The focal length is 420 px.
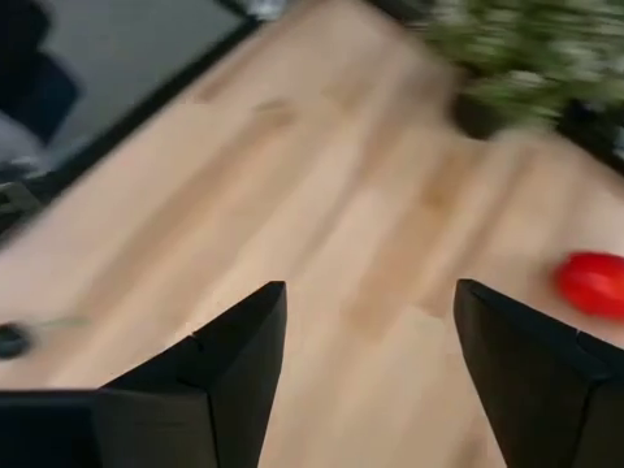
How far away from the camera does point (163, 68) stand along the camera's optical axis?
1.324 ft

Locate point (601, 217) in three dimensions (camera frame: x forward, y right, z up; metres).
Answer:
(0.427, 0.307, 0.017)

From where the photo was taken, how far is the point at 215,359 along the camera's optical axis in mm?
67

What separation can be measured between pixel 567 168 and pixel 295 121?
301 mm

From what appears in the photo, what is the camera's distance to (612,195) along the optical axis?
44.2 centimetres

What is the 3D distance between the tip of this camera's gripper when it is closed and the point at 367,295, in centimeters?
24.8

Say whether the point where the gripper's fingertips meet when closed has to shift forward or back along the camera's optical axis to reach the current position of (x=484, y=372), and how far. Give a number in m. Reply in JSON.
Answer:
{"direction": "back", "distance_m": 0.019}

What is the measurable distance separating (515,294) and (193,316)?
280 millimetres

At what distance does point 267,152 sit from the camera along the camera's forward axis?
0.39m

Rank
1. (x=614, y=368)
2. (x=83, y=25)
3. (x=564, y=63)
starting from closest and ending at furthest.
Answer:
(x=614, y=368) → (x=564, y=63) → (x=83, y=25)

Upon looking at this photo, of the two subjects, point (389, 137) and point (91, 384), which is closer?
point (91, 384)

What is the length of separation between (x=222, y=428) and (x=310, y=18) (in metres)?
0.48

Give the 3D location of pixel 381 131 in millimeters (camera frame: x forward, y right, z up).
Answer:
(420, 70, 102)

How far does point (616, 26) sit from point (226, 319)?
1.081 feet

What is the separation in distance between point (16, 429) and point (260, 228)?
1.059 feet

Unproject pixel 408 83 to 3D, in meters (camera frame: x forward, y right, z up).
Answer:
(0.452, 0.106, 0.163)

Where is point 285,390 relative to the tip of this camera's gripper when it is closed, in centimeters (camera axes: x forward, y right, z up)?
(20.5, -3.7, -9.7)

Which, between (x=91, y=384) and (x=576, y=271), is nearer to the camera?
(x=91, y=384)

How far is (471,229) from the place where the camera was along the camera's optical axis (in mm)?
394

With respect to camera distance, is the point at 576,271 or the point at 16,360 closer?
the point at 16,360

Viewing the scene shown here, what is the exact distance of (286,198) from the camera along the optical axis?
1.227ft

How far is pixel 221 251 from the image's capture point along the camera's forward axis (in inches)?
13.62

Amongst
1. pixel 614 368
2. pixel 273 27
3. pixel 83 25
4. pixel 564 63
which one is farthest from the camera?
pixel 273 27

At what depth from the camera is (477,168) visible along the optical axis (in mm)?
424

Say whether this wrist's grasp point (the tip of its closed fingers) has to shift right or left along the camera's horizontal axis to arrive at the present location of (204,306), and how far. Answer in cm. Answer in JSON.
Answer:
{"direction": "left", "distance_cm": 9.9}

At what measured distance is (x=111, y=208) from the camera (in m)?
0.34

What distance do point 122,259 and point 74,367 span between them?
0.266 ft
